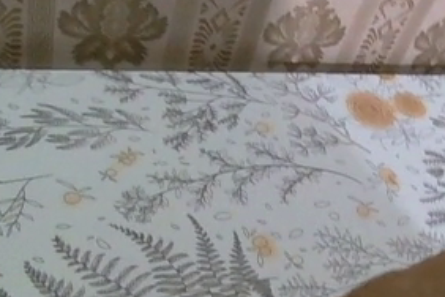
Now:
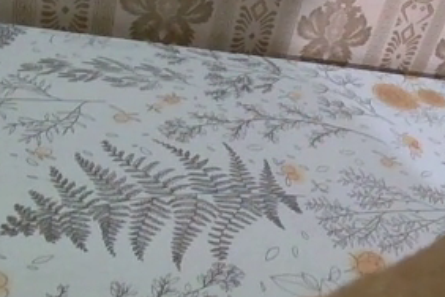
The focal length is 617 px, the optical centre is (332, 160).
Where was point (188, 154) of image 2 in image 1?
[150, 239]
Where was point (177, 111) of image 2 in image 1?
[135, 175]
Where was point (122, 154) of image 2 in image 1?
[77, 253]
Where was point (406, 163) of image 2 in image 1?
[383, 208]
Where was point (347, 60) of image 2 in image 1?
[319, 60]
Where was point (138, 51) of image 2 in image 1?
[84, 87]
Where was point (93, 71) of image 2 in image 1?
[35, 129]
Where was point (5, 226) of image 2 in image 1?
out of view
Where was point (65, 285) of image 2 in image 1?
out of view
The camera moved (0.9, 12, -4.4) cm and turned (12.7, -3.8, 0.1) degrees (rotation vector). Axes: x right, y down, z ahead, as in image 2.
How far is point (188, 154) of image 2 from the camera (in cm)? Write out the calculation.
Match in image 1: (150, 239)
Lens distortion: small
Corrected for the turn = (150, 239) rotated by (-12.7, 3.8, -0.1) degrees = (185, 382)
Disparity in y = 382 - 154 = 228 px
Pixels from centre = 382 - 160 = 222 px
Depth = (focal length * move down - pixels from centre * move ahead) / disparity = (617 * 12 - 222 * (-4.4)) / 228 = (7404 - (-976.8)) / 228 = 8380.8 / 228 = 36.8 cm
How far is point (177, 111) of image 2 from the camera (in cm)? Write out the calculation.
Match in image 1: (135, 175)
Lens distortion: small
Corrected for the turn = (135, 175) rotated by (-12.7, 3.8, -0.1) degrees = (174, 314)
Disparity in y = 314 - 111 = 203 px
Pixels from centre = 314 - 160 = 154 px
Depth = (focal length * move down - pixels from centre * move ahead) / disparity = (617 * 12 - 154 * (-4.4)) / 203 = (7404 - (-677.6)) / 203 = 8081.6 / 203 = 39.8 cm
